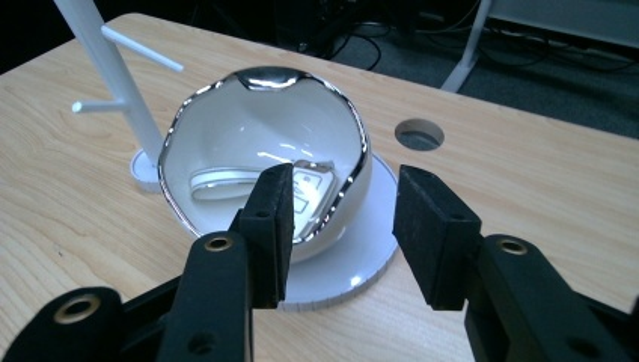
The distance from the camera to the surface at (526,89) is 56.3 inches.
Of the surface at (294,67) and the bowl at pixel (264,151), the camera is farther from the surface at (294,67).
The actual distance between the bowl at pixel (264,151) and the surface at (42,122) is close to 11.9 inches.
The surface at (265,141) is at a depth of 10.2 inches.
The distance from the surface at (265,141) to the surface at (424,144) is 6.8 inches.
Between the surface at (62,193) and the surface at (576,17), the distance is 65.0 inches.
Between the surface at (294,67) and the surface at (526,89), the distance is 55.1 inches.
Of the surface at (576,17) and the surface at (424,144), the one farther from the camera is the surface at (576,17).
